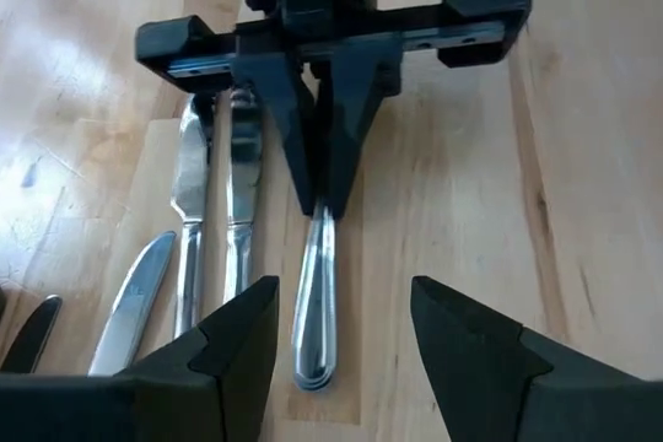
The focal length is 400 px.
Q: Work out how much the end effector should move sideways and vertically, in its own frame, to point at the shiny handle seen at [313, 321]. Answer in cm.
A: It's 1.0 centimeters to the left and 4.7 centimeters down in the gripper's frame.
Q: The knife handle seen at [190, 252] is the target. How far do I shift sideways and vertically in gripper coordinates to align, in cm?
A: The in-plane displacement from the gripper axis to the knife handle seen at [190, 252] amounts to 7.2 centimeters to the left and 2.7 centimeters down.
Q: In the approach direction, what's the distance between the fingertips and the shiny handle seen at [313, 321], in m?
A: It's 0.057 meters.
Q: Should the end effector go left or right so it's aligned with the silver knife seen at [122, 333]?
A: For the silver knife seen at [122, 333], it's left.
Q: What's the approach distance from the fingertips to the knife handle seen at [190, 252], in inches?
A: 3.5 inches from the fingertips.
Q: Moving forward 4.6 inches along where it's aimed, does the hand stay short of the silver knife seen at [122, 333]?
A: No
